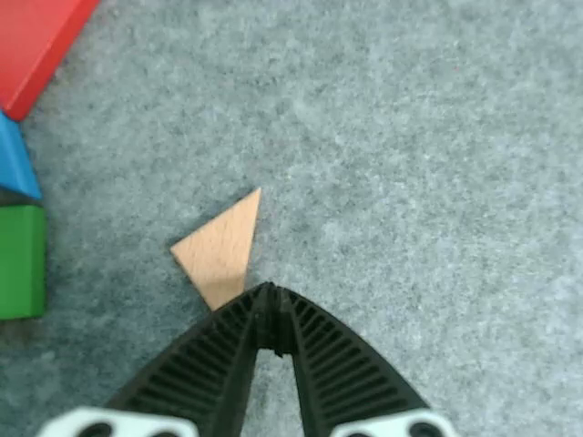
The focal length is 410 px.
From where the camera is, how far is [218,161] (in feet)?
0.466

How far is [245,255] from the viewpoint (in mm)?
129

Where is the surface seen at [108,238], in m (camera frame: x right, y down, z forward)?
(-0.064, 0.006, 0.137)

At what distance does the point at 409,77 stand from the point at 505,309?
0.284 ft

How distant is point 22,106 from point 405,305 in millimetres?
144

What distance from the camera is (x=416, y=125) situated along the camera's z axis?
0.146m

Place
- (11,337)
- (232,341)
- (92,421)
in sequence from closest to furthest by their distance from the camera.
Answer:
(92,421), (232,341), (11,337)

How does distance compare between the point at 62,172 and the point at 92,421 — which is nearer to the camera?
the point at 92,421

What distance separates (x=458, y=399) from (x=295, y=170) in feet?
0.302

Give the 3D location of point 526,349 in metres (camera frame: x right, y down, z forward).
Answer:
(0.074, 0.043, 0.135)

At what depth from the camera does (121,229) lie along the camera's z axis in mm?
137

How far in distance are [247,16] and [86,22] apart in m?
0.058

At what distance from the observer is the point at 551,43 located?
0.496 feet

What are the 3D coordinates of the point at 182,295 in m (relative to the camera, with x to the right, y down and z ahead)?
(-0.039, 0.025, 0.135)

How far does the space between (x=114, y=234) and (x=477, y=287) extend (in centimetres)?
12.3

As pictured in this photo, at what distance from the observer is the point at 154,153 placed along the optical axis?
142 mm

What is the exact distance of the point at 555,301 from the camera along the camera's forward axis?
0.138m

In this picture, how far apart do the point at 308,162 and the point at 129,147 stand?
62 mm

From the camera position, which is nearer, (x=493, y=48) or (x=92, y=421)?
(x=92, y=421)

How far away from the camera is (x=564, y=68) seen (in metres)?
0.150

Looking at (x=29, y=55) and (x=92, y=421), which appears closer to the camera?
(x=92, y=421)

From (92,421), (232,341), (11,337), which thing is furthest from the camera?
(11,337)

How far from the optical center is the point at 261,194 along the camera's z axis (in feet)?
0.463
